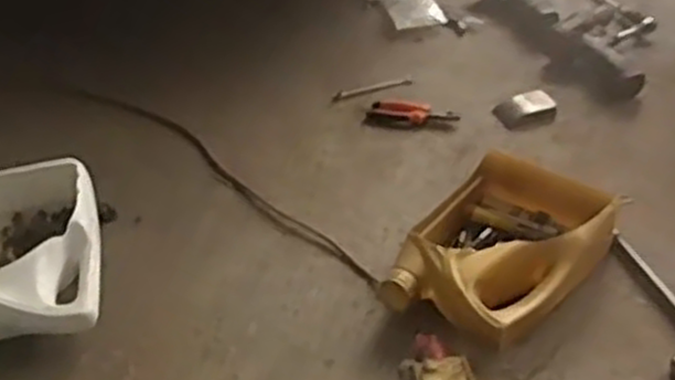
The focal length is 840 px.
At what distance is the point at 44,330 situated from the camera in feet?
3.475

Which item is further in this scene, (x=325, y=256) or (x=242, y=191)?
(x=242, y=191)

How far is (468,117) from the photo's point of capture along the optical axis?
1440mm

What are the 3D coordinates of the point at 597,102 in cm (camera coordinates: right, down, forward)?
(43.4, -14.4, 145.5)

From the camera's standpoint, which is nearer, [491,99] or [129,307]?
[129,307]

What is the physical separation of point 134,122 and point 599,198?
2.422 ft

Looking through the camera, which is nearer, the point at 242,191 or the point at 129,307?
the point at 129,307

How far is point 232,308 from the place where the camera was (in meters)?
1.104

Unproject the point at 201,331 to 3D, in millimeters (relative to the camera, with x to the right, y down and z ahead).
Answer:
(-178, 185, 1075)

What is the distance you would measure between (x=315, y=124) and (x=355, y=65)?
0.717 ft

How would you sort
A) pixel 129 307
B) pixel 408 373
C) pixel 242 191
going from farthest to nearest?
pixel 242 191, pixel 129 307, pixel 408 373

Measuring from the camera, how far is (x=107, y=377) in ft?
3.349

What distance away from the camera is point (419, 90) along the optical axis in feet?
4.909

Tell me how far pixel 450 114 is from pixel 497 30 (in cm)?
32.4

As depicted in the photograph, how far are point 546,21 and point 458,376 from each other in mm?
858

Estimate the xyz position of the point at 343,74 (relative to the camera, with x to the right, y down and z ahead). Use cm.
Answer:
(0.9, -20.9, 157.5)

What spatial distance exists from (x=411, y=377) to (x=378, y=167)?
0.441 metres

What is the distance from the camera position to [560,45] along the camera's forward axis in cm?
157.3

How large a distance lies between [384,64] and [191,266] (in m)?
0.618

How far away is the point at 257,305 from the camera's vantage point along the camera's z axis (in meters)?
1.109

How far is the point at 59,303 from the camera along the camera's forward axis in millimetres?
1074

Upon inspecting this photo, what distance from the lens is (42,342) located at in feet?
3.464

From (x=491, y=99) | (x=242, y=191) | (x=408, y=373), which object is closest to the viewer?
(x=408, y=373)
